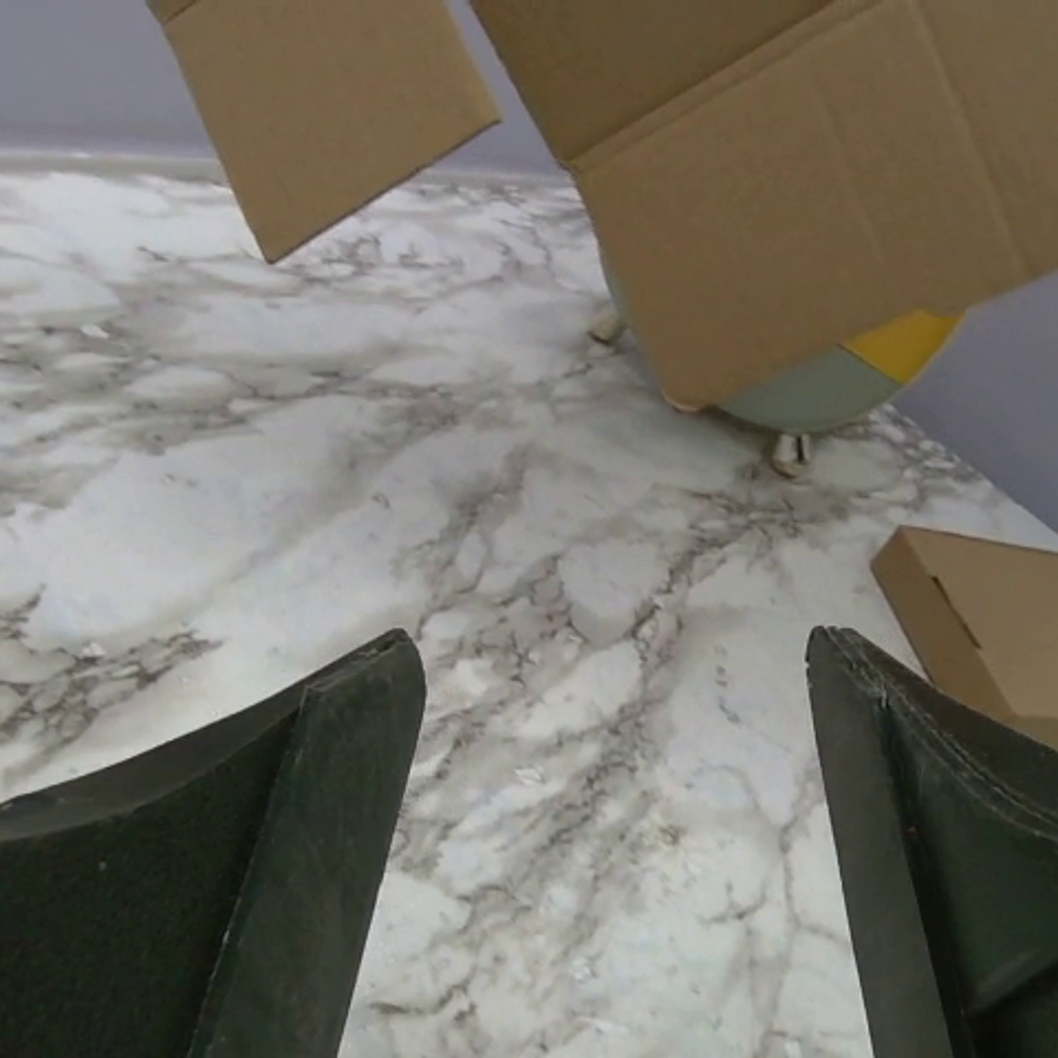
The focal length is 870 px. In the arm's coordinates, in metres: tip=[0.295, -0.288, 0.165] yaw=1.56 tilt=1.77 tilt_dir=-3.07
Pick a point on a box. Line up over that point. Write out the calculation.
Box: at (803, 175)
Spot straight below the gripper: (413, 1020)
Gap right in the image ≈ 0.014 m
Gap up in the image ≈ 0.081 m
Image right, in the arm's axes = (cos(yaw), sin(yaw)) = (cos(1.56), sin(1.56)) = (0.011, 1.000)
Image up, in the arm's axes = (-sin(yaw), cos(yaw)) = (-1.000, 0.011)
Move = gap right × image right + gap up × image up = 0.014 × (0.011, 1.000) + 0.081 × (-1.000, 0.011) = (-0.081, 0.015) m
Target = tip + move = (0.295, -0.288) + (-0.081, 0.015) = (0.214, -0.273) m
Length of the move = √((-0.081)² + 0.015²) = 0.082 m
Lined up already (within 0.02 m)? 0.082 ≥ 0.02, so no
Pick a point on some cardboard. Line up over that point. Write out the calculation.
Cardboard: at (1056, 644)
Spot straight below the gripper: (413, 1020)
Gap right in the image ≈ 0.293 m
Gap up in the image ≈ 0.223 m
Image right, in the arm's axes = (cos(yaw), sin(yaw)) = (cos(1.56), sin(1.56)) = (0.011, 1.000)
Image up, in the arm's axes = (-sin(yaw), cos(yaw)) = (-1.000, 0.011)
Move = gap right × image right + gap up × image up = 0.293 × (0.011, 1.000) + 0.223 × (-1.000, 0.011) = (-0.220, 0.295) m
Target = tip + move = (0.295, -0.288) + (-0.220, 0.295) = (0.075, 0.007) m
Length of the move = √((-0.220)² + 0.295²) = 0.368 m
Lined up already (within 0.02 m)? 0.368 ≥ 0.02, so no
